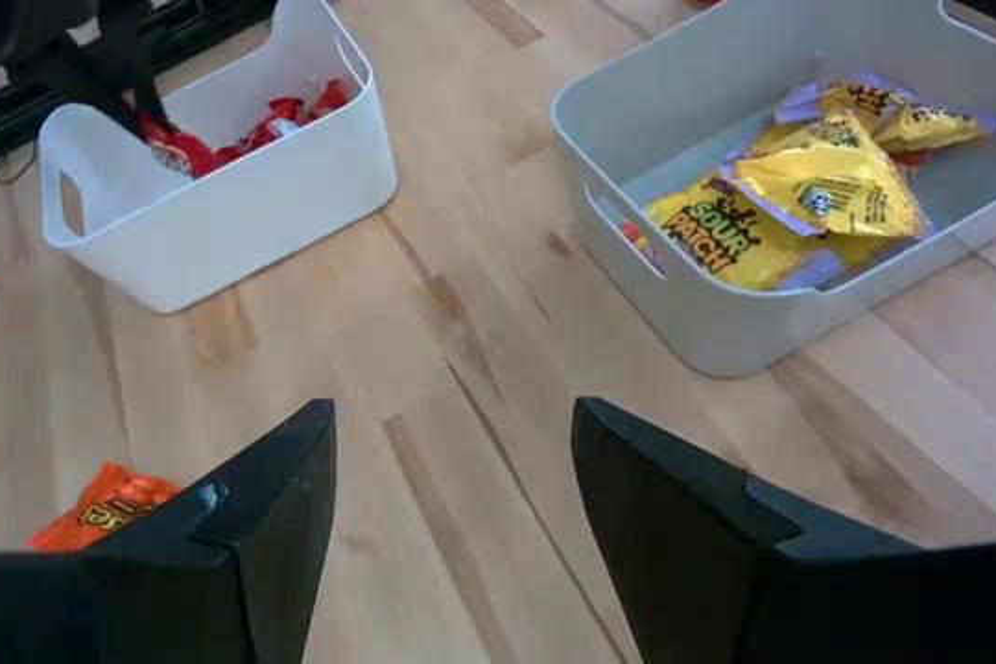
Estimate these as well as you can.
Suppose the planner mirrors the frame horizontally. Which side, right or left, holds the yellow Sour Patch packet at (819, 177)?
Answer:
left
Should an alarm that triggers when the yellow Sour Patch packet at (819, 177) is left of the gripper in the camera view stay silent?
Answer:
yes
